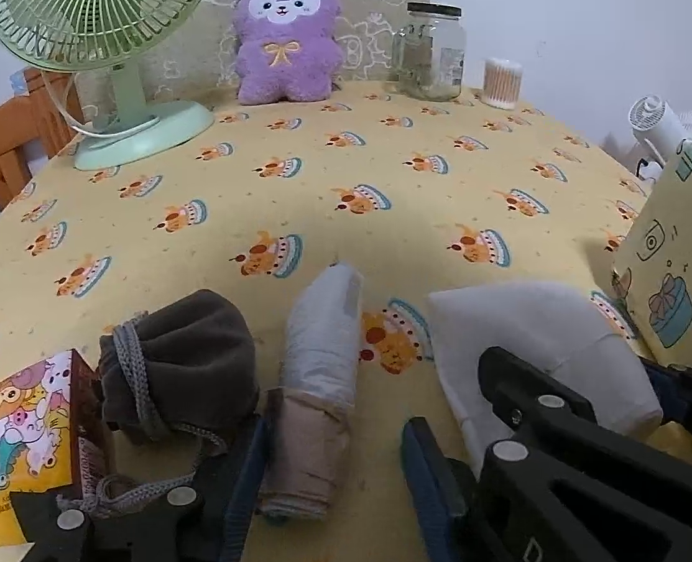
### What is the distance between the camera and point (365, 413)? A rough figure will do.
131 mm

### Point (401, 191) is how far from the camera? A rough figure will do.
259 mm

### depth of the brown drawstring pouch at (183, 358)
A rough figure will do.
107 mm

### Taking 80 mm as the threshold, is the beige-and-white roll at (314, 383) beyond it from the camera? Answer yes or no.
Yes

